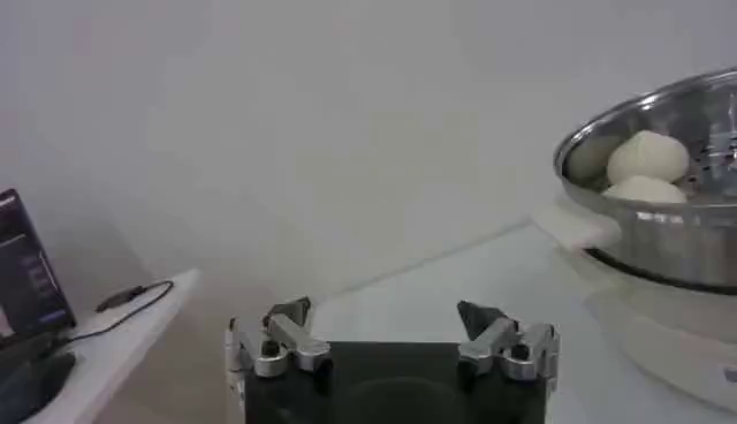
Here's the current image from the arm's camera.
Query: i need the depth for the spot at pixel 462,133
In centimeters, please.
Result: It's 68.0 centimeters away.
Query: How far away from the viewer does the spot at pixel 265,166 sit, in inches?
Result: It's 28.4 inches away.
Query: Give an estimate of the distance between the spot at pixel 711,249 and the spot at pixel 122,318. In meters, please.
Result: Somewhere around 0.723 meters.
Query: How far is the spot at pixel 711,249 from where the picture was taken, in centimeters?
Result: Roughly 25.7 centimeters.
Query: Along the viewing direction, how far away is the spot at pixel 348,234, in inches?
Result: Roughly 30.1 inches from the viewpoint.
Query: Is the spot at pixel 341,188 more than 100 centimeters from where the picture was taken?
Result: No
